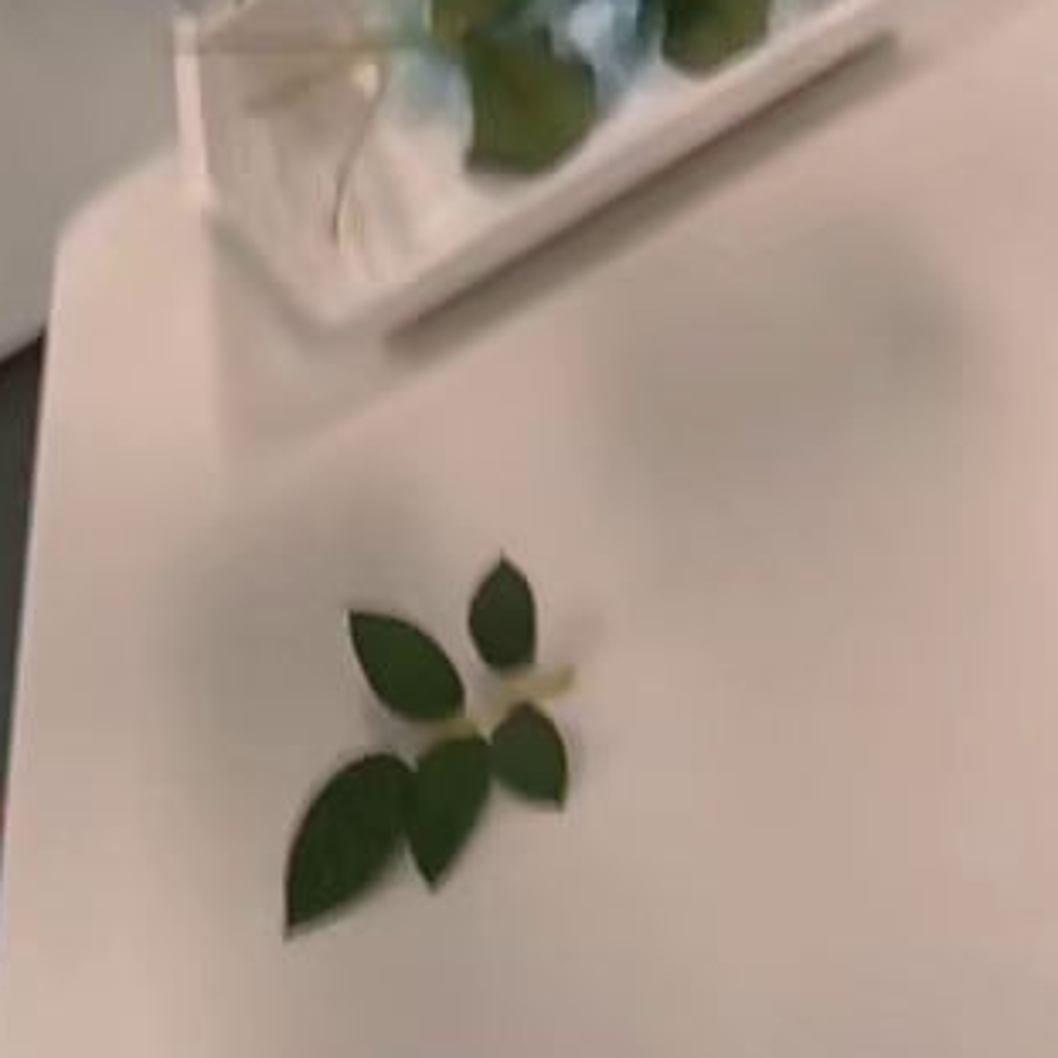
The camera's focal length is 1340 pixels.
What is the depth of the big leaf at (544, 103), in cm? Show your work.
True size ≈ 7.0 cm
Edge pixels: (474, 103), (597, 103)
Apparent size = 597 - 474 = 123 px
Depth = focal length × true size / apparent size = 1340 × 7.0 / 123 = 76.3 cm
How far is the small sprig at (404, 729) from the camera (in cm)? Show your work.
True size ≈ 10.5 cm
Edge pixels: (363, 613), (454, 870)
Apparent size = √((454 - 363)² + (870 - 613)²) = 273 px
Depth = focal length × true size / apparent size = 1340 × 10.5 / 273 = 51.5 cm
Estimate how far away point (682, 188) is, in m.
0.661
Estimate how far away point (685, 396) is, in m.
0.564
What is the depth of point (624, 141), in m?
0.637
